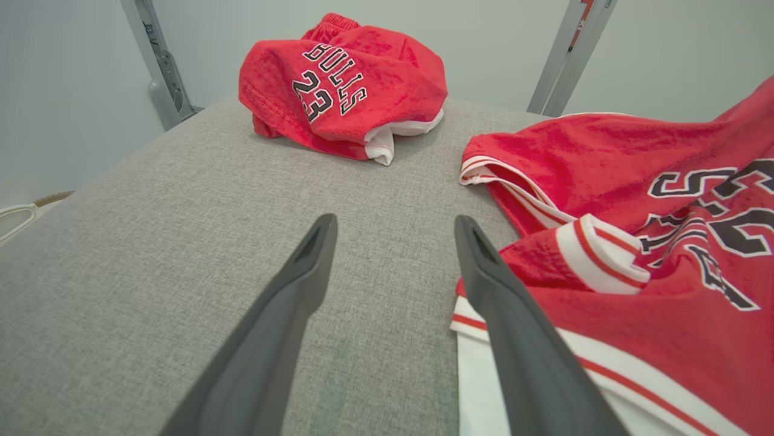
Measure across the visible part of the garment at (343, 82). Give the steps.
Physical size: about 12.2 cm
Edges: (324, 153), (360, 25)
Size in the image = sqrt((360 - 324)^2 + (153 - 25)^2) = 133 px
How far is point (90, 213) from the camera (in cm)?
20.8
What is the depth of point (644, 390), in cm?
11.9
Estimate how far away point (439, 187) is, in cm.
23.3
